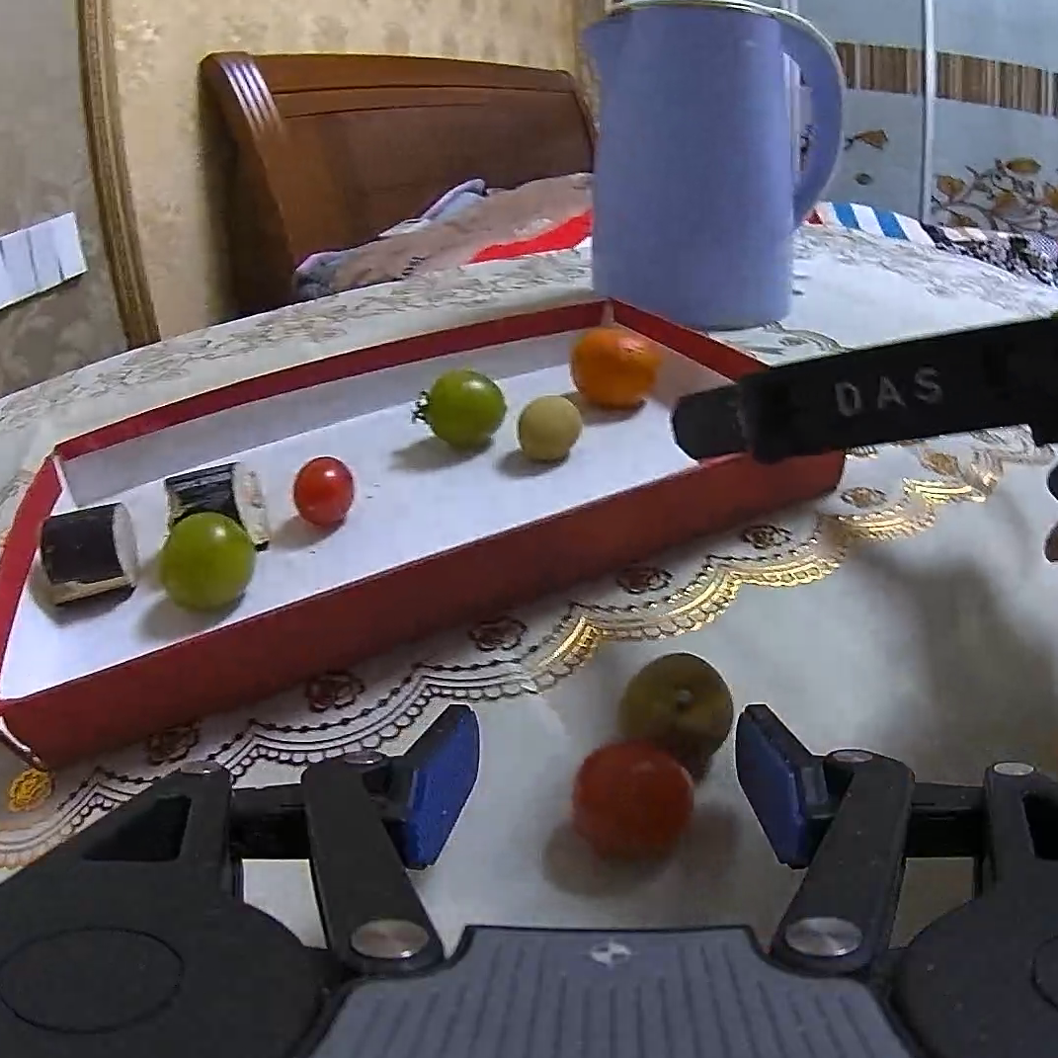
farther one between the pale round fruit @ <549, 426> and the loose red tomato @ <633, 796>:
The pale round fruit
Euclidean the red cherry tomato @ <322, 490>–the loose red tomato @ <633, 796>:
18.0 cm
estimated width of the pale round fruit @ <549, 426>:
2.8 cm
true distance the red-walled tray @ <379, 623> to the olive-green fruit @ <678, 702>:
9.2 cm
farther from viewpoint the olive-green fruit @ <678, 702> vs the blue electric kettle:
The blue electric kettle
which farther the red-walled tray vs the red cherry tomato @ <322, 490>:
The red cherry tomato
